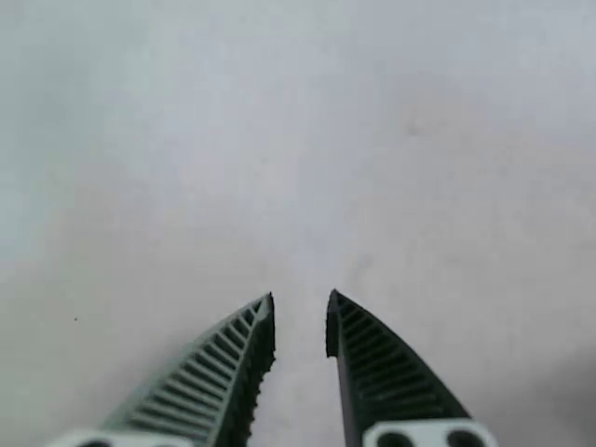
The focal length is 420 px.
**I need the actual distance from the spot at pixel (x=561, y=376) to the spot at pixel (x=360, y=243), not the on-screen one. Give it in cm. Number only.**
9.0

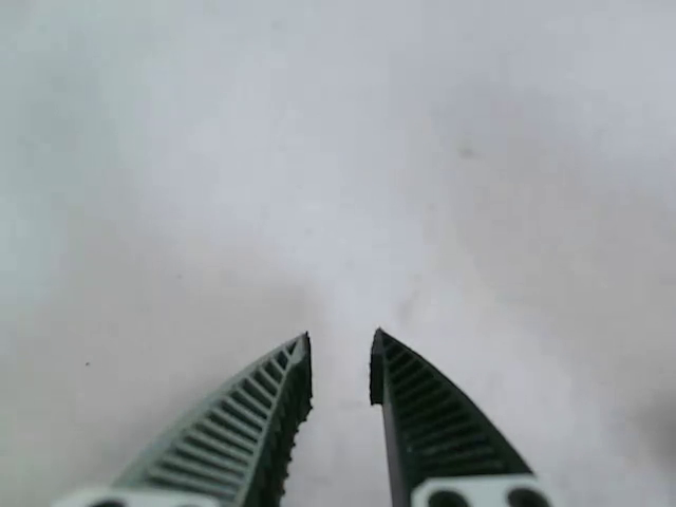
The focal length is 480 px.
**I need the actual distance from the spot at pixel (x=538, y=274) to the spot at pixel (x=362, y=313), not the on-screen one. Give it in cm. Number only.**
6.2

